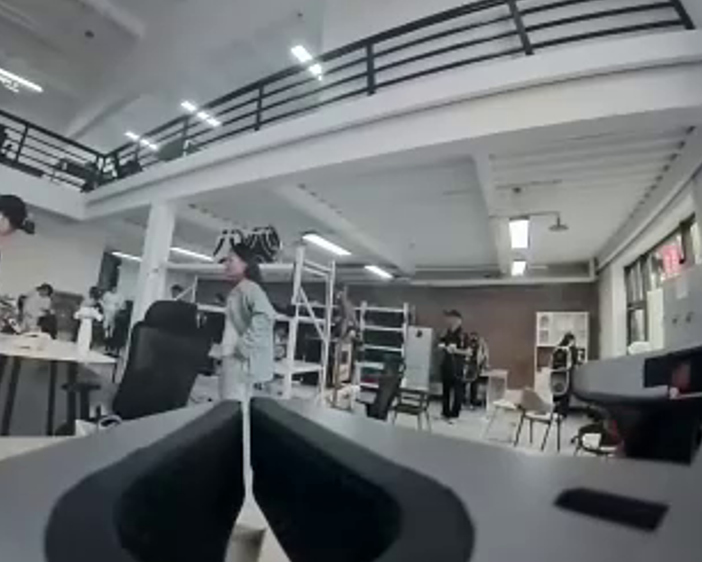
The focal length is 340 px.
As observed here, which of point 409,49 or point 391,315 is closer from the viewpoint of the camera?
point 409,49

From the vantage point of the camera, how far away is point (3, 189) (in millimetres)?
3100

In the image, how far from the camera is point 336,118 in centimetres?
252.4

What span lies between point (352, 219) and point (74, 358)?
150.48 inches

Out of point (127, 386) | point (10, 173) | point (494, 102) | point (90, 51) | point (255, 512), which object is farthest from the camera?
point (90, 51)

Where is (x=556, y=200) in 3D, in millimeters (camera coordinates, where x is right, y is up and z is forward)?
(2276, 789, 3714)

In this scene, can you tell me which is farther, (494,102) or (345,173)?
(345,173)

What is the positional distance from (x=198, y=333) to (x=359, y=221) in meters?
3.395

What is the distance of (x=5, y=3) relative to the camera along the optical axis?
8.894ft

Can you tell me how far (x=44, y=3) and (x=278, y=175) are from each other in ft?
18.650

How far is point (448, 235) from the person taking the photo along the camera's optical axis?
17.086 ft

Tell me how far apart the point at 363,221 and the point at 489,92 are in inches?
110.88

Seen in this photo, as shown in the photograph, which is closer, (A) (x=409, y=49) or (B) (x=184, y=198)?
(A) (x=409, y=49)

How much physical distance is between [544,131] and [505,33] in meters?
0.949

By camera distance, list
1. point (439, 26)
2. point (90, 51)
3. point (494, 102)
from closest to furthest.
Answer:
point (494, 102) → point (439, 26) → point (90, 51)

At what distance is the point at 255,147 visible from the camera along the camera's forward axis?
2831 mm

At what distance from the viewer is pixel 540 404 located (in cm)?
417.7

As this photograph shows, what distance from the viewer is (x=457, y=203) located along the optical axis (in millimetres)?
4081

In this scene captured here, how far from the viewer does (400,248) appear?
605.8cm

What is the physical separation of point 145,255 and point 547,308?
677.6 centimetres

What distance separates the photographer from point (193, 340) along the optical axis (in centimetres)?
170.7

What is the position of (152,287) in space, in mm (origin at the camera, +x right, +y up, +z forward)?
(-2155, -134, 3403)

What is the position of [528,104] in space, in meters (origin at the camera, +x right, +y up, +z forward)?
(1.190, 1.053, 2.049)
